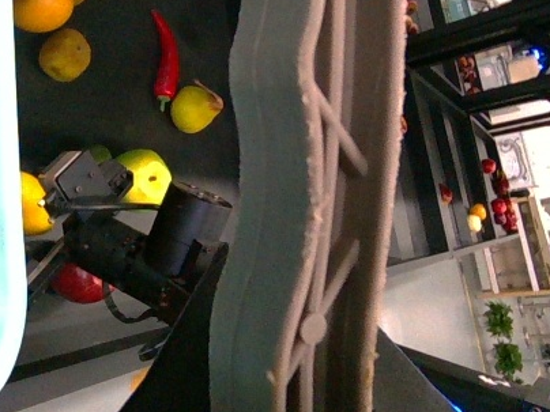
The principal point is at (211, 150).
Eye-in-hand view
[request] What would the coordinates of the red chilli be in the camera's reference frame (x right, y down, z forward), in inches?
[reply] (-2.5, -4.7, 31.5)
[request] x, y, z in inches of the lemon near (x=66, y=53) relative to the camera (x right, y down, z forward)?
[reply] (-6.5, -4.3, 24.4)
